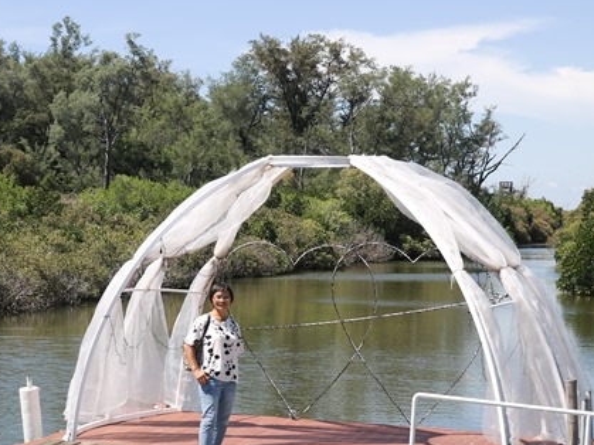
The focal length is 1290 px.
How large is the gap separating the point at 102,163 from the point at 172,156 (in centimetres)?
654

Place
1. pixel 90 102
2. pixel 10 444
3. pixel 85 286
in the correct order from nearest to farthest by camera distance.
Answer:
pixel 10 444
pixel 85 286
pixel 90 102

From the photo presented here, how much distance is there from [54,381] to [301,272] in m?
34.8

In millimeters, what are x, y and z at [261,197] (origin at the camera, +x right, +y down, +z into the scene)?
(-453, -317, 16487)

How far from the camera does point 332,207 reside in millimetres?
67891

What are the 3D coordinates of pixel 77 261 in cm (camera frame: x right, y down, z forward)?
(-677, 120, 3942)

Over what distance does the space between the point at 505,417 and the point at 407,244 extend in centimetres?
5618

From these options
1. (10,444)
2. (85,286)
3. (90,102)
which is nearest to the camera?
(10,444)

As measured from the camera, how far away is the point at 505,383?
13508 mm

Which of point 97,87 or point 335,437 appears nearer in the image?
point 335,437

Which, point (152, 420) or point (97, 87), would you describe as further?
point (97, 87)

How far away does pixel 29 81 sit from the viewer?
2902 inches

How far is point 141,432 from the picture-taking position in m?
14.9

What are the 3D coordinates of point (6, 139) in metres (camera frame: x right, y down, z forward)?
(-16.35, -4.68, 71.81)

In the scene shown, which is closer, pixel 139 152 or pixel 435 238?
pixel 435 238

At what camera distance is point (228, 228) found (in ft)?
54.9

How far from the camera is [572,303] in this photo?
43522mm

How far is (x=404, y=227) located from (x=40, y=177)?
779 inches

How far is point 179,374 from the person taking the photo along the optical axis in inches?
646

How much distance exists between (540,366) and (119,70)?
6099cm

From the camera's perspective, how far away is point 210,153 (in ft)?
260

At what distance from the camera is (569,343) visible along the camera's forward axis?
1440cm

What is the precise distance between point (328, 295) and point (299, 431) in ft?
92.9
